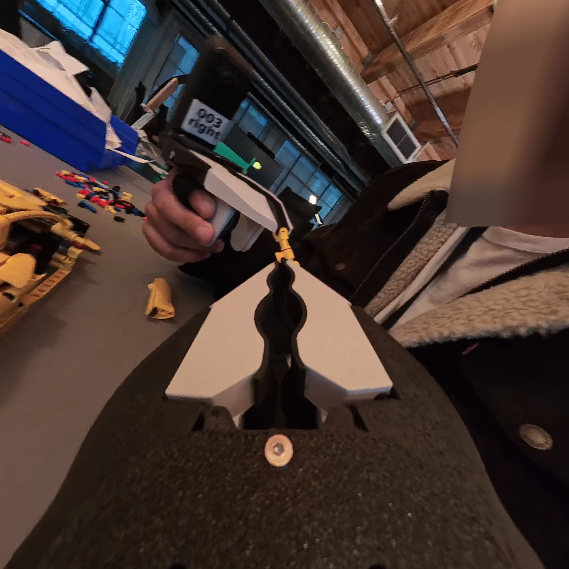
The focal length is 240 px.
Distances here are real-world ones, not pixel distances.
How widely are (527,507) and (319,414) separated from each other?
16.2 cm

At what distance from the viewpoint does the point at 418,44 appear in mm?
2481

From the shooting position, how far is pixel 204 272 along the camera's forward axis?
35.5cm

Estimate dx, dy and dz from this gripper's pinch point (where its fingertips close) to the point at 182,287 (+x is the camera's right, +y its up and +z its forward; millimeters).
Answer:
(-144, -19, 184)

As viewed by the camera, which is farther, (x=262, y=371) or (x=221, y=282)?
(x=221, y=282)

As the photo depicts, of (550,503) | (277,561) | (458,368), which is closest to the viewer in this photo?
(277,561)

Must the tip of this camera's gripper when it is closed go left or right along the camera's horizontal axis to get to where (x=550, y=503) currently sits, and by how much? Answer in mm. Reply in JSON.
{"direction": "right", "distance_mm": 157}

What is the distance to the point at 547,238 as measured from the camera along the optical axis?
198 mm

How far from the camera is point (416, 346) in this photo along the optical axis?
8.53 inches

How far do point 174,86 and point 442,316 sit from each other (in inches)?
66.88

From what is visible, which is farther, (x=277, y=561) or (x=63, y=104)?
(x=63, y=104)

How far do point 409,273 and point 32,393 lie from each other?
32.4 cm

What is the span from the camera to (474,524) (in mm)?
40

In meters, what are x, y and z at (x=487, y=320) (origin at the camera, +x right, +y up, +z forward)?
(0.149, -0.027, 0.175)

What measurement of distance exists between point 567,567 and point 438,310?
156 mm

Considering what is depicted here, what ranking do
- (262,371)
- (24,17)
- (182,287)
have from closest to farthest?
(262,371), (182,287), (24,17)

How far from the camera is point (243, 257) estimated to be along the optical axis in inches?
14.09

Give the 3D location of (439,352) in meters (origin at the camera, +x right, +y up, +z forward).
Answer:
(0.134, -0.059, 0.206)

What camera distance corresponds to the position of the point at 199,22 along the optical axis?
4.416 meters

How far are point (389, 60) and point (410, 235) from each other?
3.968m

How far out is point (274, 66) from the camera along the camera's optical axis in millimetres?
4165

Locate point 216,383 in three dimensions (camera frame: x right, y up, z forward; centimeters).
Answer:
(-1.9, -2.8, 6.7)

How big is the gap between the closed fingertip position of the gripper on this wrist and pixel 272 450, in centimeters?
11.3

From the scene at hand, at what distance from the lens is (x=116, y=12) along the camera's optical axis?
4.527 metres

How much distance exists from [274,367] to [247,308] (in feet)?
0.688

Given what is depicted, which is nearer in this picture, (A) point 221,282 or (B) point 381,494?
(B) point 381,494

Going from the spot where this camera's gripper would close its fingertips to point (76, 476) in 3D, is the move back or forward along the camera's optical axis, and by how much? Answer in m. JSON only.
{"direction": "back", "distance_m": 0.104}
